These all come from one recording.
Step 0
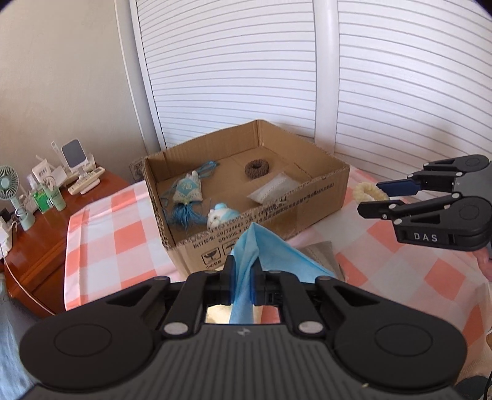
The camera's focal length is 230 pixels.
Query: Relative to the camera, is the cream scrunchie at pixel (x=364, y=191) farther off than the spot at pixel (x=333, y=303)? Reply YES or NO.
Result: YES.
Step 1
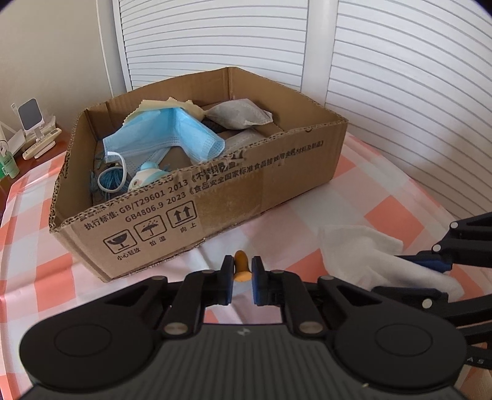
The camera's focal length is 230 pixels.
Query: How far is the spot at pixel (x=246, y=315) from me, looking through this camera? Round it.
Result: Roughly 15 cm.
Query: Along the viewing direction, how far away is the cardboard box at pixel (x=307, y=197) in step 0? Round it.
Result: Approximately 27 cm.
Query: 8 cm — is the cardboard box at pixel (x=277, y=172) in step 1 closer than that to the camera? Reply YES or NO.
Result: NO.
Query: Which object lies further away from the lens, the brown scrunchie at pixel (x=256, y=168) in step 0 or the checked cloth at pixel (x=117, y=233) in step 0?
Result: The brown scrunchie is further away.
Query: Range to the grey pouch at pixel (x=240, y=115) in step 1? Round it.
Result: The grey pouch at pixel (x=240, y=115) in step 1 sits about 25 cm away.
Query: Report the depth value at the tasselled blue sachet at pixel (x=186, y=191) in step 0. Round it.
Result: Somewhere near 35 cm.
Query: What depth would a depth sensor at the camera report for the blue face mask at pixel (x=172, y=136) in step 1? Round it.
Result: Its depth is about 24 cm.
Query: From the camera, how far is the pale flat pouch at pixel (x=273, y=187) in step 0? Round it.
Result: Approximately 34 cm.
